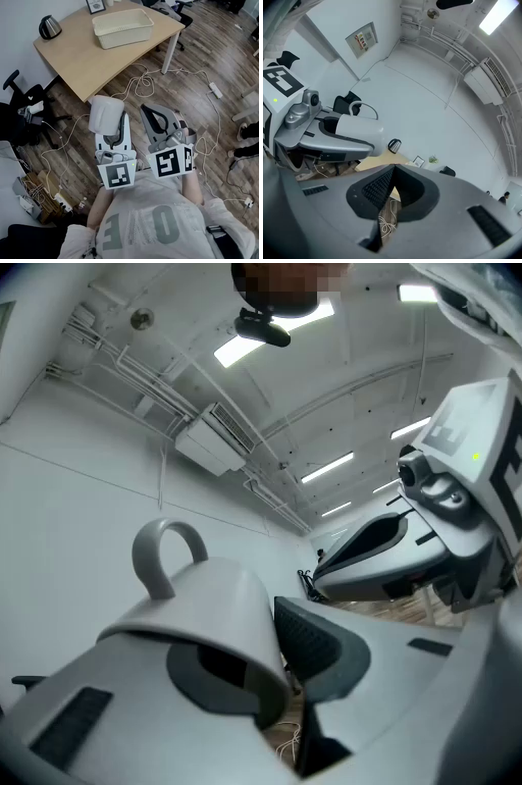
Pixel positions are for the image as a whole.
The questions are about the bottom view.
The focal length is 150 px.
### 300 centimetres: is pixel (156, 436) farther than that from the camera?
no

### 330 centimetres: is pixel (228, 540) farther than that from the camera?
no

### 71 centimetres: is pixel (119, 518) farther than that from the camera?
yes

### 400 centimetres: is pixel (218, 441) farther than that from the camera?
no

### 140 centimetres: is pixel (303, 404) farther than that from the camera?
yes

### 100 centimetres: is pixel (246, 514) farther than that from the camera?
yes

